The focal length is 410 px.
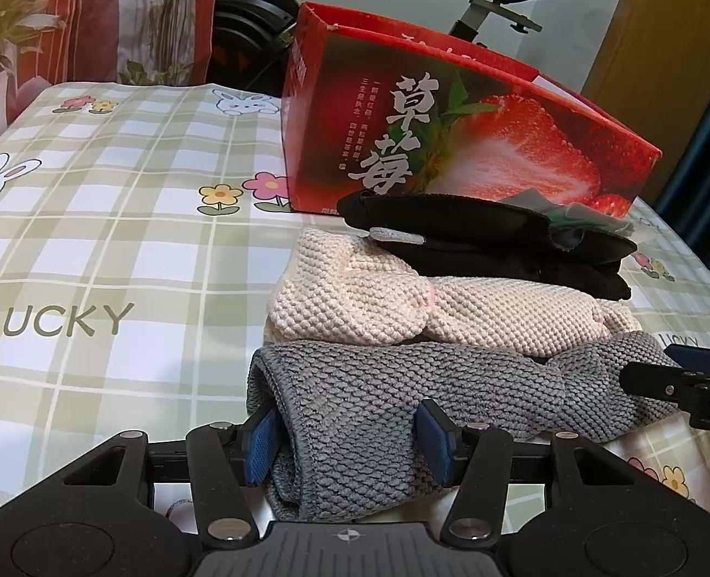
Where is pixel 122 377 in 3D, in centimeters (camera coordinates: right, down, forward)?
(-10.3, 3.8, 15.8)

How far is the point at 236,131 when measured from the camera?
14.16 inches

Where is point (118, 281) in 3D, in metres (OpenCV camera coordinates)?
(-0.128, -0.005, 0.196)

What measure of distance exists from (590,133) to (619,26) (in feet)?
2.150

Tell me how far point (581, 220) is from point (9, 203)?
1.255 feet

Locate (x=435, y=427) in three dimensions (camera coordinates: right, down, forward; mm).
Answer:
(23, 40, 112)

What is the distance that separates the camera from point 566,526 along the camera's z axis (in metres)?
0.053

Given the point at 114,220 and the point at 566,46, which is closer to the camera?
the point at 114,220

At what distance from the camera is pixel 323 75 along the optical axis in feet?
0.698

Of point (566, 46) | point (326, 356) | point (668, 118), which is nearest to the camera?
point (326, 356)

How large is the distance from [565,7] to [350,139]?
3.654 feet

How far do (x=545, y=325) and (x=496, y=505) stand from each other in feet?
0.532

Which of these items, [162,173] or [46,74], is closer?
[162,173]

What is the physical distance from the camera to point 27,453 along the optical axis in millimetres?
117

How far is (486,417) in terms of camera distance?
6.05 inches

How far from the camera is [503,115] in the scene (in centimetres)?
24.4

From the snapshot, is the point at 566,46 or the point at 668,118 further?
the point at 566,46

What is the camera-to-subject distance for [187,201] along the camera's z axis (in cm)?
26.0

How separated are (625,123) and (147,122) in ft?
2.943

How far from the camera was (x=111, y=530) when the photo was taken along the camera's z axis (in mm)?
50

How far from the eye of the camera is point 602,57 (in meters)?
0.652

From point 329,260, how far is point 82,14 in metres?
0.574

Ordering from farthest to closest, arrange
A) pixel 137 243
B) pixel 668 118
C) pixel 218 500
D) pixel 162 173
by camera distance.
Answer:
pixel 668 118, pixel 162 173, pixel 137 243, pixel 218 500
